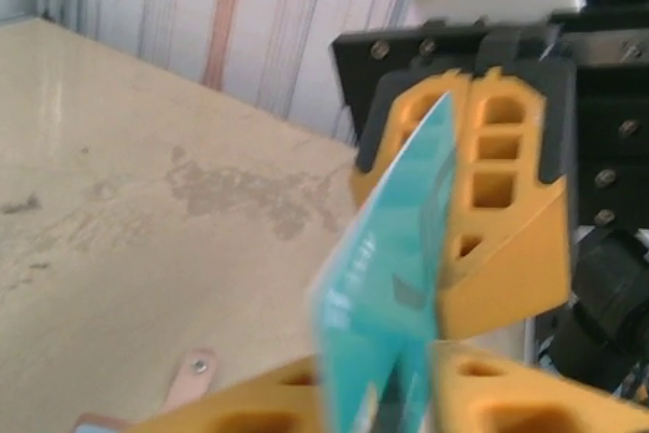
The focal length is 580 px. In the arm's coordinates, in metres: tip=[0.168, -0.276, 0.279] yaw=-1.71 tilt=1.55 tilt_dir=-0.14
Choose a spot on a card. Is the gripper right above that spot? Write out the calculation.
Card: pixel (389, 295)
Where the gripper would land: below the picture
Gap right in the picture ≈ -0.005 m
Gap up in the picture ≈ -0.003 m
Picture right, in the arm's axes = (cos(yaw), sin(yaw)) = (cos(-1.71), sin(-1.71)) = (-0.139, -0.990)
Picture up, in the arm's axes = (-sin(yaw), cos(yaw)) = (0.990, -0.139)
Move = gap right · picture right + gap up · picture up = -0.005 · (-0.139, -0.990) + (-0.003) · (0.990, -0.139) = (-0.002, 0.005) m
Goal = tip + move = (0.168, -0.276) + (-0.002, 0.005) = (0.166, -0.271) m
Distance to move = √((-0.002)² + 0.005²) = 0.005 m
Lined up (within 0.02 m)? 0.005 < 0.02, so yes
